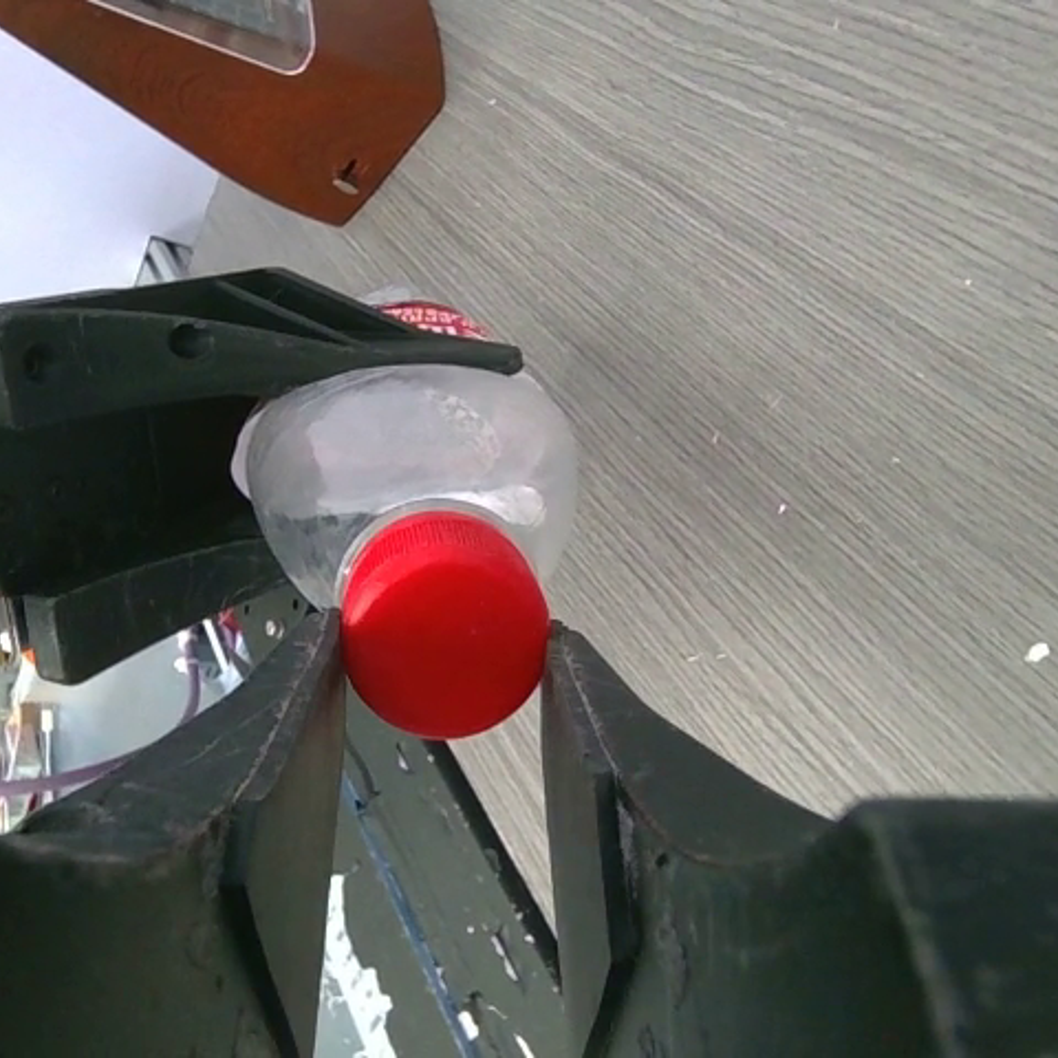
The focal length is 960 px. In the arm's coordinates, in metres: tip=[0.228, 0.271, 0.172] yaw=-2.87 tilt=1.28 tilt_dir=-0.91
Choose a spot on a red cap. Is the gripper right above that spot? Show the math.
Red cap: at (441, 600)
Going straight down, the gripper lands at: (927, 677)
Offset right in the picture ≈ 0.014 m (measured parallel to the ground, though from here the point appears left of the landing spot)
Offset up in the picture ≈ 0.004 m
Picture right, in the arm's axes = (cos(yaw), sin(yaw)) = (cos(-2.87), sin(-2.87)) = (-0.963, -0.268)
Picture up, in the arm's axes = (-sin(yaw), cos(yaw)) = (0.268, -0.963)
Move = offset right × picture right + offset up × picture up = 0.014 × (-0.963, -0.268) + 0.004 × (0.268, -0.963) = (-0.012, -0.008) m
Target = tip + move = (0.228, 0.271) + (-0.012, -0.008) = (0.216, 0.263) m
Length of the move = √((-0.012)² + (-0.008)²) = 0.014 m
Lined up (within 0.02 m)? 0.014 < 0.02, so yes
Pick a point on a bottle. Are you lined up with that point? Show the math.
Bottle: at (408, 461)
Going straight down, the gripper lands at: (927, 677)
Offset right in the picture ≈ -0.039 m
Offset up in the picture ≈ 0.042 m
Picture right, in the arm's axes = (cos(yaw), sin(yaw)) = (cos(-2.87), sin(-2.87)) = (-0.963, -0.268)
Picture up, in the arm's axes = (-sin(yaw), cos(yaw)) = (0.268, -0.963)
Move = offset right × picture right + offset up × picture up = -0.039 × (-0.963, -0.268) + 0.042 × (0.268, -0.963) = (0.049, -0.030) m
Target = tip + move = (0.228, 0.271) + (0.049, -0.030) = (0.277, 0.241) m
Length of the move = √(0.049² + (-0.030)²) = 0.057 m
Lined up (within 0.02 m)? 0.057 ≥ 0.02, so no
